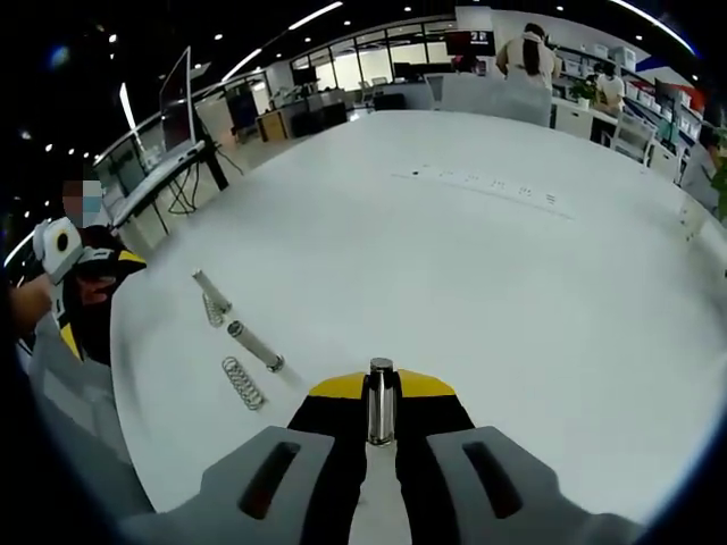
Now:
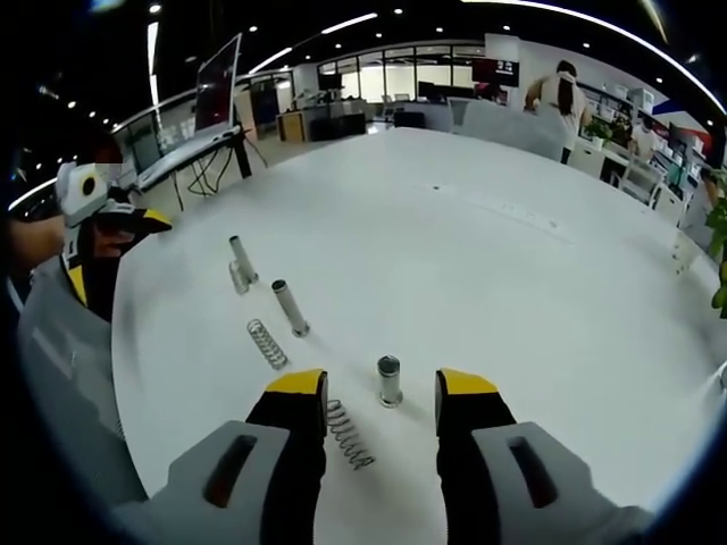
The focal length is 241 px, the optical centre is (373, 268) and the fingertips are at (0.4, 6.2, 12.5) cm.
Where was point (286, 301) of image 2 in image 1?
[250, 342]
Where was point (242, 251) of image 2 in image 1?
[209, 284]
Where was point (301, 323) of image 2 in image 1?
[273, 358]
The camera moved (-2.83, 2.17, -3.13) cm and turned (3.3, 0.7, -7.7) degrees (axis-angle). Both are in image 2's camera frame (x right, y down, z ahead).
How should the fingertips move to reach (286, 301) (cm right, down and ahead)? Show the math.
Same point in image 1: (250, 342)
Lens distortion: too large to triangulate
Estimated depth ≈ 16.9 cm
Right of the camera ≈ -6.4 cm
Down from the camera ≈ 2.5 cm
From the fingertips = (right, down, depth) - fingertips = (-6.4, 2.5, 16.9) - (0.4, 6.2, 12.5) = (-6.8, -3.7, 4.4) cm
Between the fingers? no
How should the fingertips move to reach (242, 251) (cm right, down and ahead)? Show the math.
Same point in image 1: (209, 284)
Lens distortion: too large to triangulate
Estimated depth ≈ 22.6 cm
Right of the camera ≈ -13.7 cm
Down from the camera ≈ -1.8 cm
From the fingertips = (right, down, depth) - fingertips = (-13.7, -1.8, 22.6) - (0.4, 6.2, 12.5) = (-14.1, -8.0, 10.1) cm
Between the fingers? no
